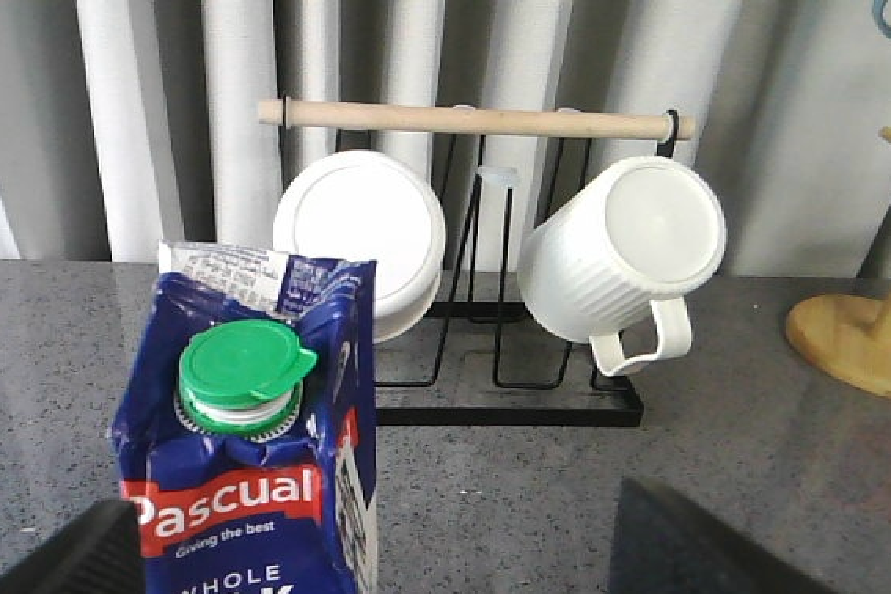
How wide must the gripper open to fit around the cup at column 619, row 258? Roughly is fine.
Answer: 11 cm.
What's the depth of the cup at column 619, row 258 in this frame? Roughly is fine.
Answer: 38 cm.
